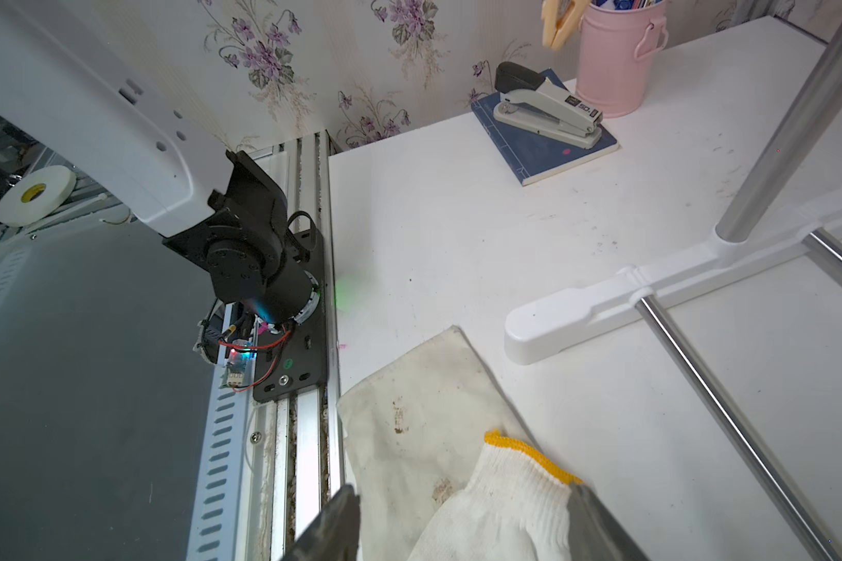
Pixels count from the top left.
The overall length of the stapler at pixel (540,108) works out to 142 mm.
